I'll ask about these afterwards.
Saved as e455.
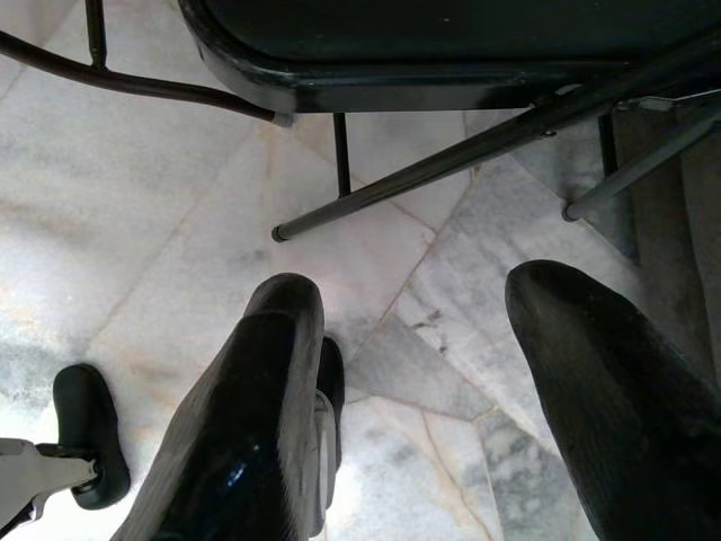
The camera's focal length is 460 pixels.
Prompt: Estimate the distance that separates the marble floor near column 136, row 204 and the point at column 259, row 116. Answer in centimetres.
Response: 22.2

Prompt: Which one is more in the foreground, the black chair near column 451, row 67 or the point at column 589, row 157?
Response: black chair near column 451, row 67

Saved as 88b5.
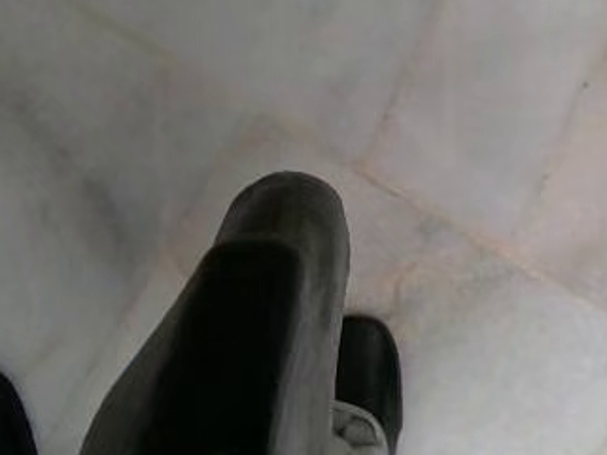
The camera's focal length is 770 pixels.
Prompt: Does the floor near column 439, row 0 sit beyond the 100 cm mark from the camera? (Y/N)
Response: N

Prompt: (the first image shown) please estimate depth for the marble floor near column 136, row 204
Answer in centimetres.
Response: 66.1

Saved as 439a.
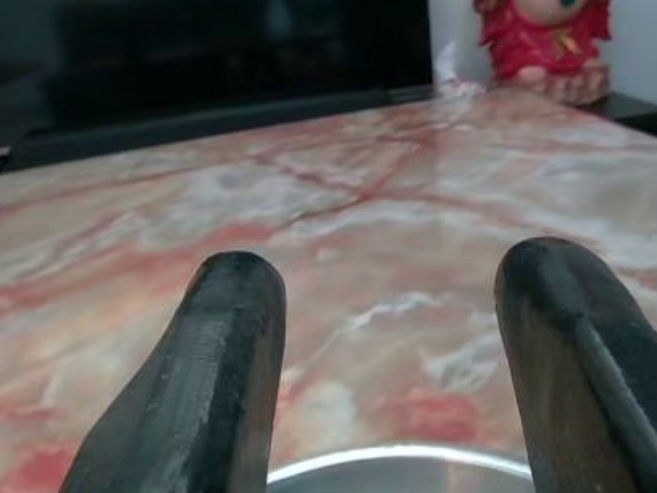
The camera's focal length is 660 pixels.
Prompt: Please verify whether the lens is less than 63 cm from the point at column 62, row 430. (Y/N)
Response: Y

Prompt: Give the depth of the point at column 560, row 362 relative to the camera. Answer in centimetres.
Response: 7.8

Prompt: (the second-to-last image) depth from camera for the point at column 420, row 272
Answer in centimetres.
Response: 66.0

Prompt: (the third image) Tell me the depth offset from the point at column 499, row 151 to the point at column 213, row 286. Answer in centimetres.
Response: -56.7

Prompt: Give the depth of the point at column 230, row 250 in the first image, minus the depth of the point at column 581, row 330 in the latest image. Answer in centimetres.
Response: 58.5

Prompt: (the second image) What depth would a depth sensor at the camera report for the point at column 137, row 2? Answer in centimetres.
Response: 69.8

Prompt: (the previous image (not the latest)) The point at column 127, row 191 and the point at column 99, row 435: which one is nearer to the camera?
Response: point at column 99, row 435

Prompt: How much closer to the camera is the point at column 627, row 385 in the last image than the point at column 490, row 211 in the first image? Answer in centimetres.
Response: 61.4

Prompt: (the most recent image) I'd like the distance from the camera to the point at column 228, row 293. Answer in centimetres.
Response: 8.8

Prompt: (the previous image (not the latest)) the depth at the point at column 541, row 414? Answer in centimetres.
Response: 64.3

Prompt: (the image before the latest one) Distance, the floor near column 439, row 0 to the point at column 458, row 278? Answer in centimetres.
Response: 24.8

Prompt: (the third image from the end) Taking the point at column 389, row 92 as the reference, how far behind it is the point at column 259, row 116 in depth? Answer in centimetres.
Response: 36.8

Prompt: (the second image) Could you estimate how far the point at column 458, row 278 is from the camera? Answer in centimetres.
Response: 65.5

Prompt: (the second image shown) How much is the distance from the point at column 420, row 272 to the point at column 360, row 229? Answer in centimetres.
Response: 6.5

